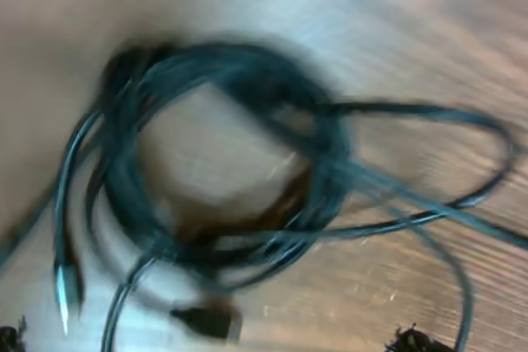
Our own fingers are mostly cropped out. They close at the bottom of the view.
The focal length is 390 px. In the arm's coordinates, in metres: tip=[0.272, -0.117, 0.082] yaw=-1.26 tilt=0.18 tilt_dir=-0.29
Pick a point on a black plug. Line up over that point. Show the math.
Black plug: at (214, 323)
Spot straight below the gripper: (190, 225)
Error right in the picture ~ 0.012 m
Error up in the picture ~ -0.055 m
Picture right, in the arm's axes = (cos(yaw), sin(yaw)) = (cos(-1.26), sin(-1.26)) = (0.306, -0.952)
Picture up, in the arm's axes = (-sin(yaw), cos(yaw)) = (0.952, 0.306)
Move = error right * picture right + error up * picture up = 0.012 * (0.306, -0.952) + (-0.055) * (0.952, 0.306) = (-0.049, -0.028) m
Target = tip + move = (0.272, -0.117) + (-0.049, -0.028) = (0.223, -0.145) m
Distance to move = sqrt((-0.049)**2 + (-0.028)**2) = 0.056 m
Lined up before moving (within 0.02 m)? 0.056 >= 0.02, so no
